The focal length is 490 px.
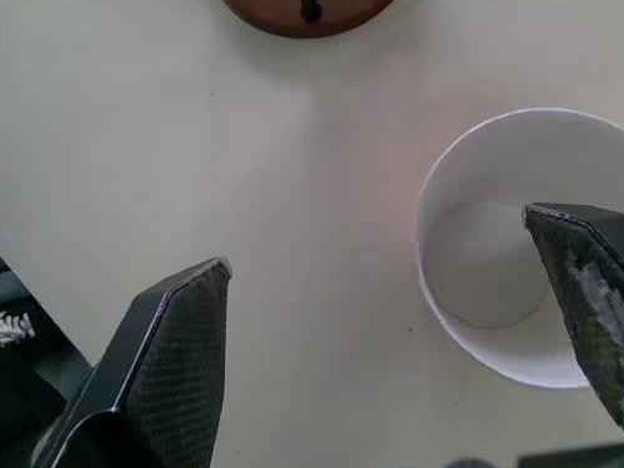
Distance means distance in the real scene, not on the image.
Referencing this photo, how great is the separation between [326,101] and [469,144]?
0.082 meters

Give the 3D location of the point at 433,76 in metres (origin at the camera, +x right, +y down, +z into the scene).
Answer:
(0.053, -0.069, 0.211)

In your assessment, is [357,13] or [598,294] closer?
[598,294]

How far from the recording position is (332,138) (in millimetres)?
211

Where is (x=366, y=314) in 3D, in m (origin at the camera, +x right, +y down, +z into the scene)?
(0.022, 0.033, 0.198)

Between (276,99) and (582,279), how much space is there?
0.533 feet

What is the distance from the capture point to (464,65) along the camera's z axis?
0.692 ft

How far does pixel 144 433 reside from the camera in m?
0.064

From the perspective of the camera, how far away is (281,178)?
0.209 meters

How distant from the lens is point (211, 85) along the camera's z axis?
0.711 feet

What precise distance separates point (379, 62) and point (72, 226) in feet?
0.493

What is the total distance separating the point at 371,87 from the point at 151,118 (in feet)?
0.319

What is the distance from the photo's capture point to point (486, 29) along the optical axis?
213mm

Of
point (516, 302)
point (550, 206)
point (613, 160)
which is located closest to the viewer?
point (550, 206)

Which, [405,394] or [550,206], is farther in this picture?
[405,394]

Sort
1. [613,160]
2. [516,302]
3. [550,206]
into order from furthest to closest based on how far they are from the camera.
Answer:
[516,302], [613,160], [550,206]

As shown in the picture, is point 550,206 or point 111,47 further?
point 111,47

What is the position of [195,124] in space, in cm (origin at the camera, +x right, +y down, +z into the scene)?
(-5.0, -4.8, 21.5)

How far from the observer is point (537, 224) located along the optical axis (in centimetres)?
9.7

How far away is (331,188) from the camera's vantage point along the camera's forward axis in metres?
0.208

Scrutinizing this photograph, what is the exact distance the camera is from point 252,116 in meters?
0.214

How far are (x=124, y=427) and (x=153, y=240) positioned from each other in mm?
155

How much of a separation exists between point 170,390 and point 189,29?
19.1 centimetres
